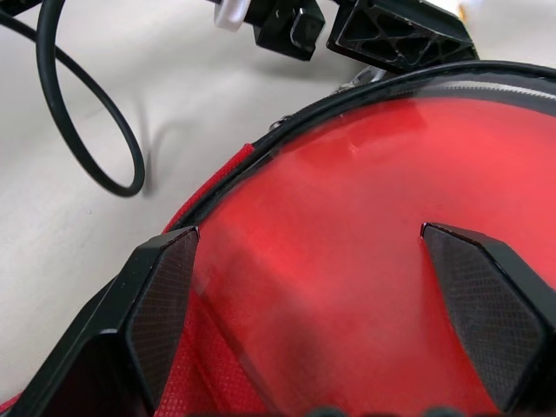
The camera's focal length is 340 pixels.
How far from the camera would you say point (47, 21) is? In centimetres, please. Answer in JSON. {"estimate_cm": 11}
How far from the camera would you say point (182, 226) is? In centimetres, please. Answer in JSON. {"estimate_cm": 13}
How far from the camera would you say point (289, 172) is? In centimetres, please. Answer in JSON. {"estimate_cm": 13}
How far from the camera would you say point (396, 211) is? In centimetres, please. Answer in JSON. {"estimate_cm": 12}
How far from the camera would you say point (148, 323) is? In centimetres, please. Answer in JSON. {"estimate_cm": 7}
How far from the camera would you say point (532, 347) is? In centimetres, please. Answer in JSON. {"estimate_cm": 6}
